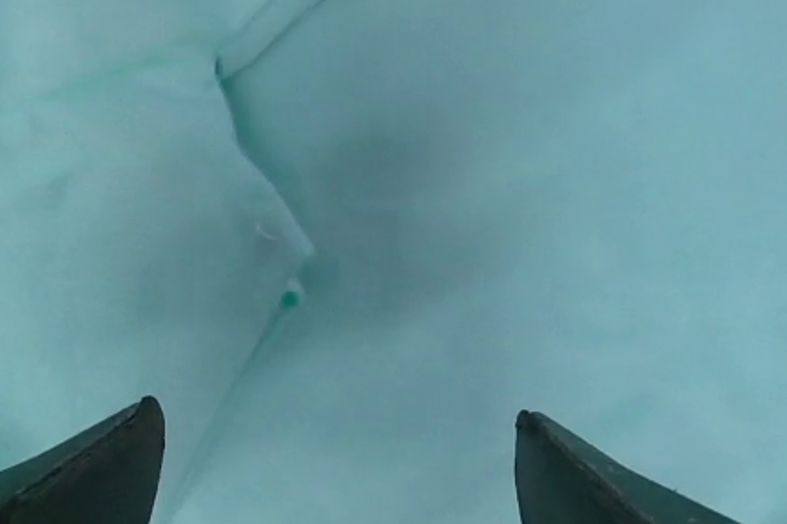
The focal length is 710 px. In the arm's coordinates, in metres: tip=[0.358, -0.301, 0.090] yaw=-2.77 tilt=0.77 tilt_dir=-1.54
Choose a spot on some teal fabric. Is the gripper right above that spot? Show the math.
Teal fabric: pixel (358, 180)
Spot straight below the gripper: (275, 361)
Gap right in the image ≈ 0.025 m
Gap up in the image ≈ 0.055 m
Image right, in the arm's axes = (cos(yaw), sin(yaw)) = (cos(-2.77), sin(-2.77)) = (-0.932, -0.363)
Image up, in the arm's axes = (-sin(yaw), cos(yaw)) = (0.363, -0.932)
Move = gap right × image right + gap up × image up = 0.025 × (-0.932, -0.363) + 0.055 × (0.363, -0.932) = (-0.003, -0.060) m
Target = tip + move = (0.358, -0.301) + (-0.003, -0.060) = (0.355, -0.361) m
Distance to move = √((-0.003)² + (-0.060)²) = 0.060 m
Lined up (within 0.02 m)? 0.060 ≥ 0.02, so no
